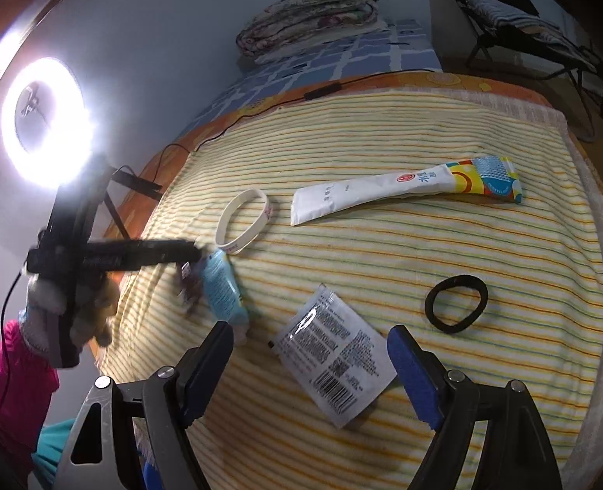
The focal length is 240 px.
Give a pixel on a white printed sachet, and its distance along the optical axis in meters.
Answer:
[332, 359], 0.136 meters

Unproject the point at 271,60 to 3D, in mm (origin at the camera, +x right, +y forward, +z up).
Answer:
(-156, 953, 940)

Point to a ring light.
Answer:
[43,121]

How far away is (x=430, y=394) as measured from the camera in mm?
62

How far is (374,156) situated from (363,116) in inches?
3.19

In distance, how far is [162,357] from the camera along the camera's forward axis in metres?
0.199

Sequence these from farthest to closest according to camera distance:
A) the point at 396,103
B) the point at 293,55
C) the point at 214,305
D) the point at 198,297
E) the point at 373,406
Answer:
the point at 293,55
the point at 396,103
the point at 198,297
the point at 214,305
the point at 373,406

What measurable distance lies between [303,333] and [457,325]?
0.324 feet

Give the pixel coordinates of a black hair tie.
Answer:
[455, 303]

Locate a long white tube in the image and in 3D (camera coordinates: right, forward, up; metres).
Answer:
(402, 187), at (0.072, 0.157, 0.041)

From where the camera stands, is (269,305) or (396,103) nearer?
(269,305)

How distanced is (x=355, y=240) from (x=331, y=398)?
0.362 ft

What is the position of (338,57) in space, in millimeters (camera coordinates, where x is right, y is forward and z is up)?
(110, 576, 590)

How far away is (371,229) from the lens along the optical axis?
0.567ft

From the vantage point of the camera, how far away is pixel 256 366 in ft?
0.509

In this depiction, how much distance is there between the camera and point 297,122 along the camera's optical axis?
0.299 m

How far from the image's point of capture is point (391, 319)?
0.443 ft

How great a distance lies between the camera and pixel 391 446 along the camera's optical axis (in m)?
0.093

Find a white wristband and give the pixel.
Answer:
(247, 221)

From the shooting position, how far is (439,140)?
0.623 feet

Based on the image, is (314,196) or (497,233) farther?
(314,196)

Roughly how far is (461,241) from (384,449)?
0.142 m
